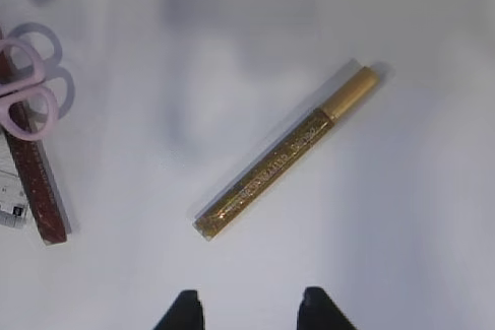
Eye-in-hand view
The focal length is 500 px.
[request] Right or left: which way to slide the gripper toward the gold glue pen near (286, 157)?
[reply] Right.
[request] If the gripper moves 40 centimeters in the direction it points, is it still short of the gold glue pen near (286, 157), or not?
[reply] Nope.
